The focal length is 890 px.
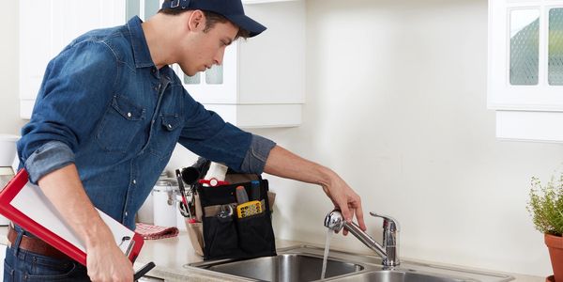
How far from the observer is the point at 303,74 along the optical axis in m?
3.02

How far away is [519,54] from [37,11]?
2218 mm

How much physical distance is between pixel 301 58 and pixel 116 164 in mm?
1064

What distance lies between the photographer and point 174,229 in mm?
3152

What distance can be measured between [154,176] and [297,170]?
18.1 inches

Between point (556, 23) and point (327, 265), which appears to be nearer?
point (556, 23)

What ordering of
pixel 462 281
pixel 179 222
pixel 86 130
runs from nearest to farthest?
pixel 86 130
pixel 462 281
pixel 179 222

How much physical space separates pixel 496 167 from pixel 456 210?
19 cm

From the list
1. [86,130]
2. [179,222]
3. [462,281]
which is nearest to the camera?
[86,130]

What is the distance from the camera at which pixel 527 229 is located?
2514 millimetres

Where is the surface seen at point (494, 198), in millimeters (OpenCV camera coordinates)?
(620, 168, 2584)

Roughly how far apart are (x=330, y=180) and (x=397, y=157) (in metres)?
0.38

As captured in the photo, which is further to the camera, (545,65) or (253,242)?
(253,242)

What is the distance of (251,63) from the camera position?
9.26 feet

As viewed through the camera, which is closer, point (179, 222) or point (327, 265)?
point (327, 265)

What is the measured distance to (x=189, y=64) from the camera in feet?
7.06

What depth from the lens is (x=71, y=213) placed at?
177 centimetres

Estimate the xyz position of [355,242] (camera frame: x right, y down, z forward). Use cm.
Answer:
(24, 33, 290)

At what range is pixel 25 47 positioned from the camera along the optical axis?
12.2ft

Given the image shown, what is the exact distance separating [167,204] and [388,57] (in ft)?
3.42

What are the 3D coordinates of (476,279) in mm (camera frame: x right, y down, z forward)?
(537, 382, 2443)

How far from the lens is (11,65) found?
3822mm

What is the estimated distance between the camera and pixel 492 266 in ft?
8.52
